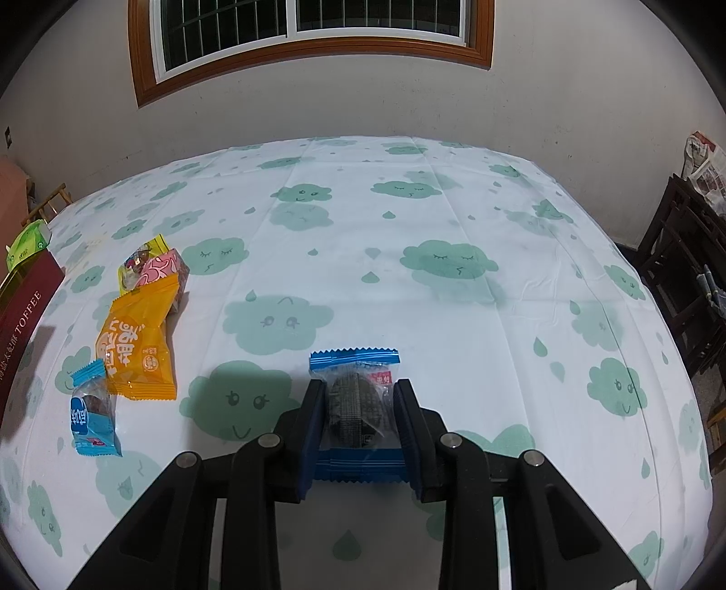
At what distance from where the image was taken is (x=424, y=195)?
0.263 m

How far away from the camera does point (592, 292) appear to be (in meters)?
0.174

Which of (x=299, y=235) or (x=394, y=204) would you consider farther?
(x=394, y=204)

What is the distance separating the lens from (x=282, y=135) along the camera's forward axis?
3.108 feet

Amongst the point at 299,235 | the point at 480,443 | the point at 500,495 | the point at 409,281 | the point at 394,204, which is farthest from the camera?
the point at 394,204

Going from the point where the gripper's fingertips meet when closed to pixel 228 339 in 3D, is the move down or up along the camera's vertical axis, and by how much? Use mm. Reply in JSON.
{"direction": "up", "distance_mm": 22}

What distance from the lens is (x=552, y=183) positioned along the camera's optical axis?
335 mm

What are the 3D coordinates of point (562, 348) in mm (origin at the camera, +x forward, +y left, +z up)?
(142, -131, -22)

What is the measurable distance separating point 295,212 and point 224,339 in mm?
143

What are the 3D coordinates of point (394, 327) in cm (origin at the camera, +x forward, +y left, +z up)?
(15.6, -2.1, -0.8)

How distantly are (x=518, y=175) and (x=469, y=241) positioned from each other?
9.45 inches

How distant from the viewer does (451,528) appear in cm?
4.5

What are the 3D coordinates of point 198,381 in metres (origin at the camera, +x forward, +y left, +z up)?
(0.133, 0.087, -0.037)

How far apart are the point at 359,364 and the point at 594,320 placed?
0.183 metres

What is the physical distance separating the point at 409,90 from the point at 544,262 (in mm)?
1007

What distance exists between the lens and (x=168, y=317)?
0.535 ft

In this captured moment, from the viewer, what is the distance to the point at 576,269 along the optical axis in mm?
193

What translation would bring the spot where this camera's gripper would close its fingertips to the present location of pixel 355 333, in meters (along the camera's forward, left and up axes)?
(0.024, 0.002, 0.026)

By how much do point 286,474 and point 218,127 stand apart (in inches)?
51.71

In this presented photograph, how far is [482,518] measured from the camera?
4.5 centimetres

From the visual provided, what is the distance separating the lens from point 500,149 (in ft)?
3.045

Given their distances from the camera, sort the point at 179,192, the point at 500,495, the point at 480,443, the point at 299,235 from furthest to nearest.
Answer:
the point at 179,192, the point at 299,235, the point at 480,443, the point at 500,495

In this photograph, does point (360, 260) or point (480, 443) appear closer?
point (480, 443)

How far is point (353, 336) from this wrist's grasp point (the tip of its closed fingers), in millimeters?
34

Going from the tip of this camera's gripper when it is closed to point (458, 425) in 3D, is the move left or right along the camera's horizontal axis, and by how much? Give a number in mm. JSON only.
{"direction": "right", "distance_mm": 46}

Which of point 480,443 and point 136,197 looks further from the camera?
point 136,197

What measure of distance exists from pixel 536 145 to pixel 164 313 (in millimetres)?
1386
